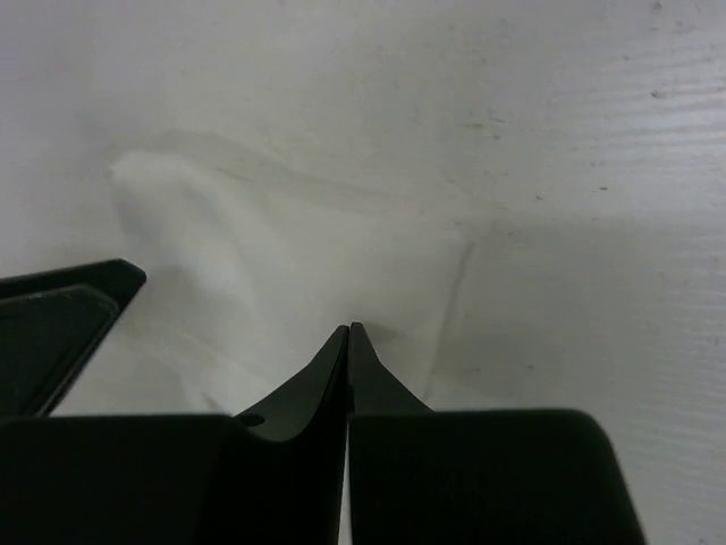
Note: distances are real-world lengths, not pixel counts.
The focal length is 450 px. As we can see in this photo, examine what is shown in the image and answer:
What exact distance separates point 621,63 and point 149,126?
0.733 ft

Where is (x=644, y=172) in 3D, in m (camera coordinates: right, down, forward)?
(0.080, -0.030, 0.126)

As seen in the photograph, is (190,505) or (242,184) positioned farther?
(242,184)

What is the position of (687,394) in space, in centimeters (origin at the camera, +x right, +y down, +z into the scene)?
(9.4, 3.4, 12.8)

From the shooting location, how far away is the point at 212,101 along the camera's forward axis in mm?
212

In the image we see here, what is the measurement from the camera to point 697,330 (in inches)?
4.91

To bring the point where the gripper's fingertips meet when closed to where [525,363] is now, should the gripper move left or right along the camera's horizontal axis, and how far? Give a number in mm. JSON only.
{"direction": "right", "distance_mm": 60}

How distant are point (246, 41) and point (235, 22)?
12 millimetres

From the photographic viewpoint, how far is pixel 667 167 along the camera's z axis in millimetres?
123

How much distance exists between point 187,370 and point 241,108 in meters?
0.144

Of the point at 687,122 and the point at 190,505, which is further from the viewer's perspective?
the point at 687,122

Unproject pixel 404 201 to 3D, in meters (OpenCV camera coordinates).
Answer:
(0.015, -0.028, 0.167)

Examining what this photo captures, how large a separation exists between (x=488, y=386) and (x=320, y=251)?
3.40 inches

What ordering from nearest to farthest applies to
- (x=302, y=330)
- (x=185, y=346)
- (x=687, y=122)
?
(x=687, y=122) < (x=302, y=330) < (x=185, y=346)

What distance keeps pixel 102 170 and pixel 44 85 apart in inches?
3.31

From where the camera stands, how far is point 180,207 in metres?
0.223

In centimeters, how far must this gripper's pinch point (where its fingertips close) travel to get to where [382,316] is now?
3.2

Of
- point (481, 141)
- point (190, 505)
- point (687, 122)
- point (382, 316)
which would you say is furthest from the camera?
point (382, 316)

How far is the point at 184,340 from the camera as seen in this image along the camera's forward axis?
246 mm

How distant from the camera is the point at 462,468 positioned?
31 millimetres

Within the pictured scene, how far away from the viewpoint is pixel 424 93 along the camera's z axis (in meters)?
0.157

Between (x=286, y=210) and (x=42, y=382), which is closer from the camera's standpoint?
(x=42, y=382)

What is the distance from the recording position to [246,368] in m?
0.223

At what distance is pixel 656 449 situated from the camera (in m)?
0.134

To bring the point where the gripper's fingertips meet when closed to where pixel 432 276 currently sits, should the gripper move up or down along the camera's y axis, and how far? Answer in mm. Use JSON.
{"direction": "up", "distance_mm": 19}

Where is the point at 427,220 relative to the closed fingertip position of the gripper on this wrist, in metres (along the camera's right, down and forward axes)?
(0.028, -0.040, 0.014)
